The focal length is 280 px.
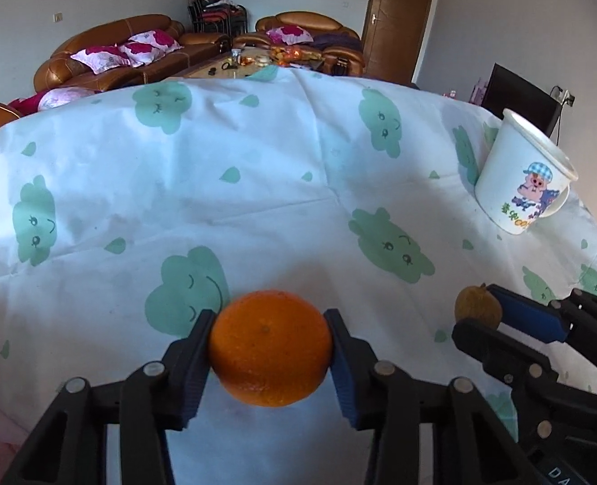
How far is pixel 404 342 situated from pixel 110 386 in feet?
0.431

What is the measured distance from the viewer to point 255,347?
84mm

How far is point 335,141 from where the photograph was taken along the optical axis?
0.198 meters

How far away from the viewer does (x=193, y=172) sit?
16.7 centimetres

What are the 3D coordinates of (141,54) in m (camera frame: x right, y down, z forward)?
(-1.256, -1.608, 1.616)

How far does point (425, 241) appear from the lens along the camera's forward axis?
17.9 centimetres

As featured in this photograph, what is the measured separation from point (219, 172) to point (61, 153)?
0.118m

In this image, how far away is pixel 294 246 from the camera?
0.158 meters

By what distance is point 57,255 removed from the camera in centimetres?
12.2

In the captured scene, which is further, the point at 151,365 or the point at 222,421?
the point at 222,421

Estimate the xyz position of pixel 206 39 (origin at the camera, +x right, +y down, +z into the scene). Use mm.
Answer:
(-972, -2318, 2355)

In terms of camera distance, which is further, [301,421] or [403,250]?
[403,250]

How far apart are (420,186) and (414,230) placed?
0.206 feet

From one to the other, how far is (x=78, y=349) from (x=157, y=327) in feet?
0.149

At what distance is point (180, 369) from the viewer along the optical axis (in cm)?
7.3

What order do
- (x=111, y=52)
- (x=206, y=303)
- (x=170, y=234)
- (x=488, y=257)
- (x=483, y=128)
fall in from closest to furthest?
(x=206, y=303)
(x=170, y=234)
(x=488, y=257)
(x=483, y=128)
(x=111, y=52)

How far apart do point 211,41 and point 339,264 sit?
3312 millimetres

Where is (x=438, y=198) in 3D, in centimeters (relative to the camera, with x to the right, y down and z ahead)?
(12.5, -3.8, 21.9)

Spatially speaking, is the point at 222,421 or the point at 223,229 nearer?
the point at 222,421

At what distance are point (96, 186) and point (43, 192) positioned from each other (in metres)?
0.044

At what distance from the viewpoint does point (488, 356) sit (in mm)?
91

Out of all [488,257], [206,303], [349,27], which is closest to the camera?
[206,303]

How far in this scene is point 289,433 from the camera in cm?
9.4
